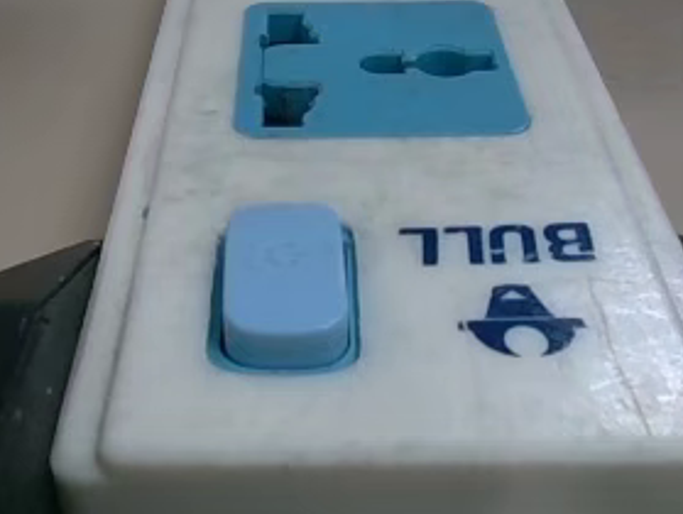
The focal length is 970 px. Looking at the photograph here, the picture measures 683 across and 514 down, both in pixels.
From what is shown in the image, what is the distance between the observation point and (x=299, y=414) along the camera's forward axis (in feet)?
0.24

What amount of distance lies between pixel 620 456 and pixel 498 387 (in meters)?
0.01

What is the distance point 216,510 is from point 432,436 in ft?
0.06

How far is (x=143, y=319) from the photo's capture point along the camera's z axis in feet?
0.27

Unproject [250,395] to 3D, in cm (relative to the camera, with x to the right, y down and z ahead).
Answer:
(-0.7, 1.1, 7.6)

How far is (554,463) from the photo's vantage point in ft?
0.24

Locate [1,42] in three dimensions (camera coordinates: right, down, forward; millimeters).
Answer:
(-69, -44, 191)

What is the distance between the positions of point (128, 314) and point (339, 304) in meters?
0.02

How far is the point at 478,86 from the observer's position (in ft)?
0.36

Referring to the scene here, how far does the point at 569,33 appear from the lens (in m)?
0.12

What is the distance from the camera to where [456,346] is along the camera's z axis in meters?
0.08

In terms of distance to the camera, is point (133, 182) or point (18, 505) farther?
point (133, 182)

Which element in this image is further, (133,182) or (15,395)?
(133,182)

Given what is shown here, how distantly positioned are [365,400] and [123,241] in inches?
1.17

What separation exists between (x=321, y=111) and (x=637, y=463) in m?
0.05

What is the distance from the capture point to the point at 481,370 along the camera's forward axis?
7.9cm

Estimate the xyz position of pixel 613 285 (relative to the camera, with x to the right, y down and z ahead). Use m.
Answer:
(0.024, 0.002, 0.086)

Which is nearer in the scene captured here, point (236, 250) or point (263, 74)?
point (236, 250)

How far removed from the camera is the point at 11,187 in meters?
0.16

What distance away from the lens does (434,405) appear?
0.250 feet

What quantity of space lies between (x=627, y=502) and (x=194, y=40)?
0.08m
